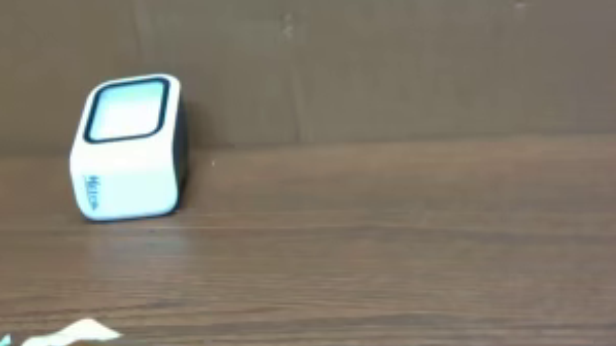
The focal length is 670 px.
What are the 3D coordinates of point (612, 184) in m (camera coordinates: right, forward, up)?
(0.218, 0.523, -0.009)

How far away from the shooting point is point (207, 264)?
1.573 ft

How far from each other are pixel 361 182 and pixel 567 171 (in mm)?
156

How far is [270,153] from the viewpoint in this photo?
25.56 inches

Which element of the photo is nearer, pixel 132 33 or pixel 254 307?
pixel 254 307

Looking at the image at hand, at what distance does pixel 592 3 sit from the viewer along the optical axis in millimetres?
563

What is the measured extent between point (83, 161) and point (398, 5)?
0.298m

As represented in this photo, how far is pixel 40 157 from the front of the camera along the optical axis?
712mm

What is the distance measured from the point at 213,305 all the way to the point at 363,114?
0.899 ft

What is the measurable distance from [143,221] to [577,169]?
1.136 feet

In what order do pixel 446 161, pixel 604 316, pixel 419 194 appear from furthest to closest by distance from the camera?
pixel 446 161, pixel 419 194, pixel 604 316

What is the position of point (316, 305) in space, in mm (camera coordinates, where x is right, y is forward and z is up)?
(4, 422, -83)

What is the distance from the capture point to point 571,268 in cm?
43.5

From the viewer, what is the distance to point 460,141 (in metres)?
0.623

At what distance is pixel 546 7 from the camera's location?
0.569 metres

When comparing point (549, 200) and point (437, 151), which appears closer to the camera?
point (549, 200)

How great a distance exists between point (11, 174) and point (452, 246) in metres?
0.464

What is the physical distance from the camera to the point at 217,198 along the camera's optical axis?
0.572 meters

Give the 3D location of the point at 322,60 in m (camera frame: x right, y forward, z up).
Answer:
(0.011, 0.622, 0.102)

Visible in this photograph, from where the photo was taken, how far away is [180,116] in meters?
0.598

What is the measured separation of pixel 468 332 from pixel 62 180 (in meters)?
0.433

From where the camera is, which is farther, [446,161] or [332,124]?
[332,124]

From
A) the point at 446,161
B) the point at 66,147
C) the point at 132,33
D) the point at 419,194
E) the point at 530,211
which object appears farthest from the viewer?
the point at 66,147
